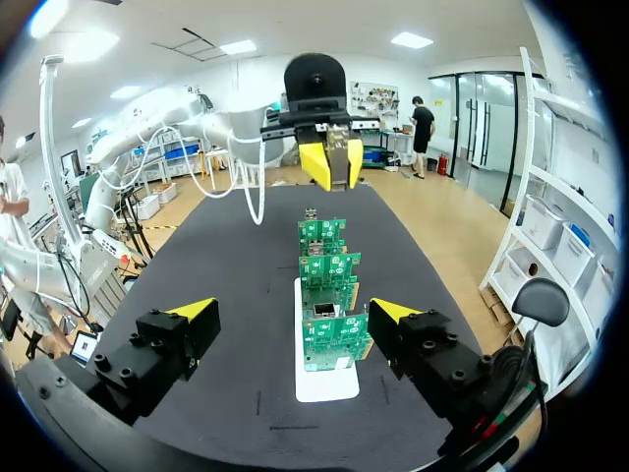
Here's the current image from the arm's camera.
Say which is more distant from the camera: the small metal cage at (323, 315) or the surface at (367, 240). surface at (367, 240)
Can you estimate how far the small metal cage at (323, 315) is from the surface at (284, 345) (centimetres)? 16
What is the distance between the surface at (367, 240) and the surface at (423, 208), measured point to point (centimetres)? 223
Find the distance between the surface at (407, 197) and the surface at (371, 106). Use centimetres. 254
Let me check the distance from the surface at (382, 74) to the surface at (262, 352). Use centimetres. 511
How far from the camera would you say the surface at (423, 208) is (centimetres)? 225
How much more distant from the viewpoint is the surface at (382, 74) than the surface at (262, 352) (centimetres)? 311
